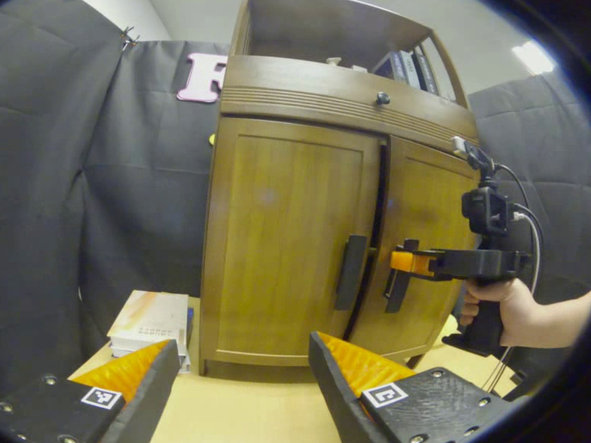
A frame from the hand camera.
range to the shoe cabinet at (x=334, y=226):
45.3 centimetres.
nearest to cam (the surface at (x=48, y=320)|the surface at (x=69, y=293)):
The surface at (x=48, y=320).
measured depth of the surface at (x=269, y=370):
55.5 centimetres.
